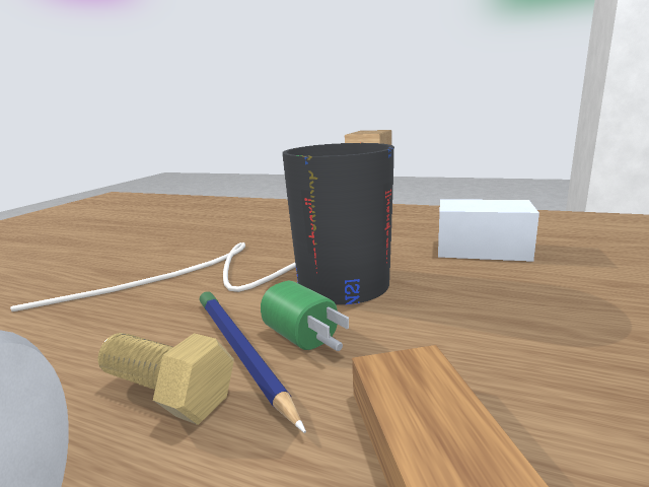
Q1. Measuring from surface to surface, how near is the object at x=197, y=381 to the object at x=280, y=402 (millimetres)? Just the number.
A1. 10

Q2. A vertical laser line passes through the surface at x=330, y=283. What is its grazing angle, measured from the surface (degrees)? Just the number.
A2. 2

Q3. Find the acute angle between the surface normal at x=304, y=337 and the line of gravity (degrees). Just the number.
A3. 90

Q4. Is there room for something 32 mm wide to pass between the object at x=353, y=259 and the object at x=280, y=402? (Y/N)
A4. Y

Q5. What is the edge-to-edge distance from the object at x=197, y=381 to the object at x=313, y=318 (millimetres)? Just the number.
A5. 34

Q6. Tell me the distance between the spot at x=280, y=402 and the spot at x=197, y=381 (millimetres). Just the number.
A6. 35

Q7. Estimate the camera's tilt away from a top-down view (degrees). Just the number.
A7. 71

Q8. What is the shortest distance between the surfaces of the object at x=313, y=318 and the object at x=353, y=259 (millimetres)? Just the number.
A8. 19

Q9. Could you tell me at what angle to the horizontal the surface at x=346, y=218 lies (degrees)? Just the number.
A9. 88

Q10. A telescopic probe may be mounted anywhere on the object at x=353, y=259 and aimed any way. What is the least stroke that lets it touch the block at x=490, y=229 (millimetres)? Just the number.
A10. 55

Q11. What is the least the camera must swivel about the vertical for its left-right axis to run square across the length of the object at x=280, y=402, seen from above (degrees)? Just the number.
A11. 29

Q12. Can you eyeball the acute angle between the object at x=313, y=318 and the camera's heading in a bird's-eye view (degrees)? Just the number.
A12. 39

